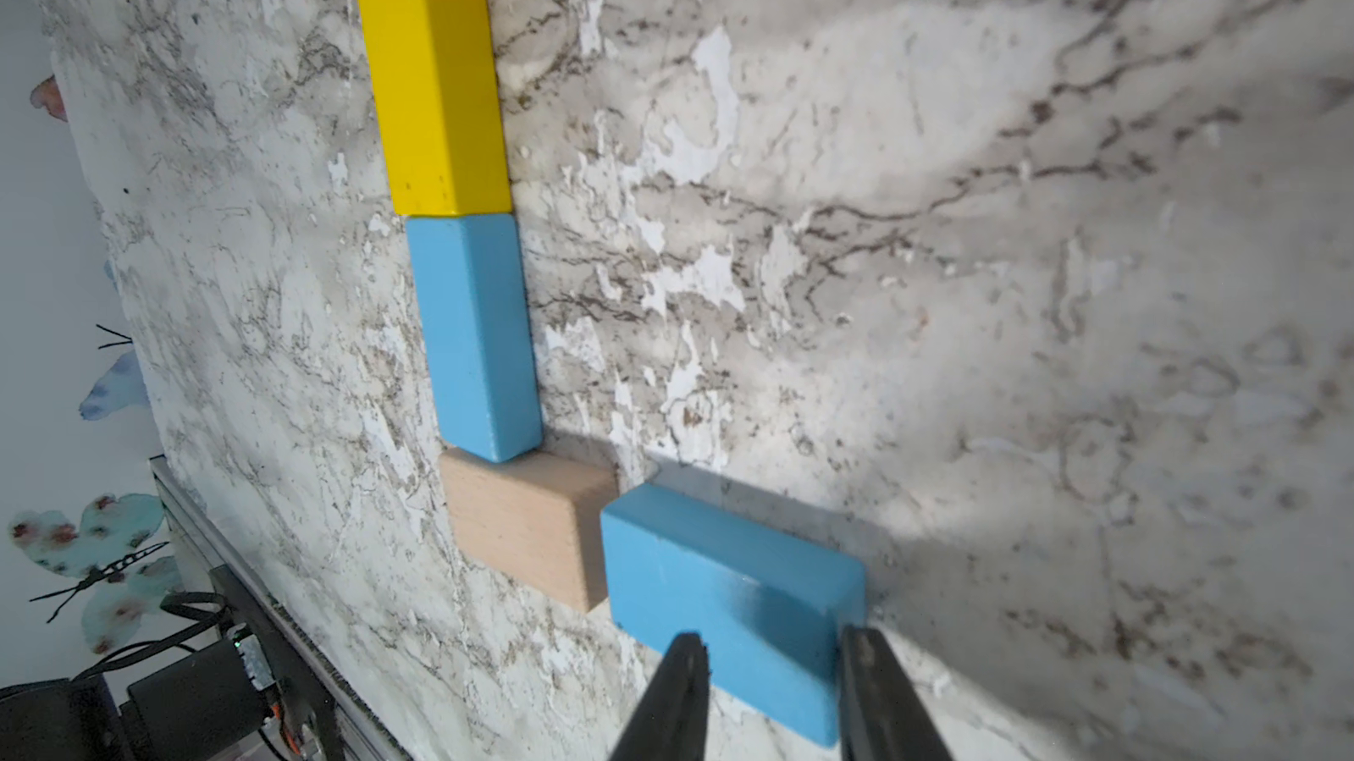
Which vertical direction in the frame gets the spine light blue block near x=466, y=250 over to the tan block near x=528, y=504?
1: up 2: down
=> 2
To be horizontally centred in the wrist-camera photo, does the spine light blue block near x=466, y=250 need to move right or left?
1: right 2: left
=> 1
